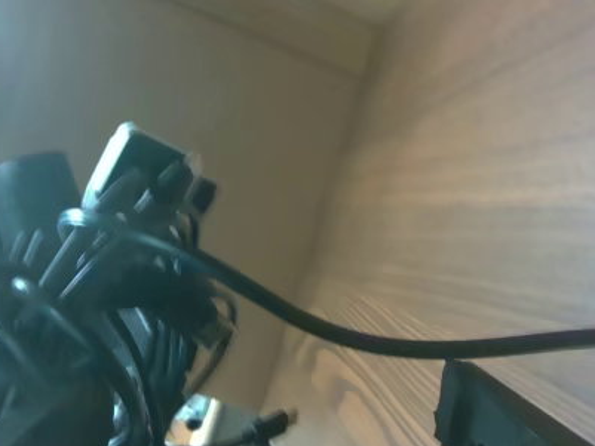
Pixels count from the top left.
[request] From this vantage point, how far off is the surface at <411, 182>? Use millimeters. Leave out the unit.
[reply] 595
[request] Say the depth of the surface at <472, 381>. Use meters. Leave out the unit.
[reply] 0.085
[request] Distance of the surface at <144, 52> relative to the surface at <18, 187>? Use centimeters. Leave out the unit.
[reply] 67.4
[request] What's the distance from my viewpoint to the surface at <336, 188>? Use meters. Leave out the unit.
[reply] 0.888
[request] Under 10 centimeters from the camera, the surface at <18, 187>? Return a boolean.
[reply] False
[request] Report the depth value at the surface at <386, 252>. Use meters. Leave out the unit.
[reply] 0.602
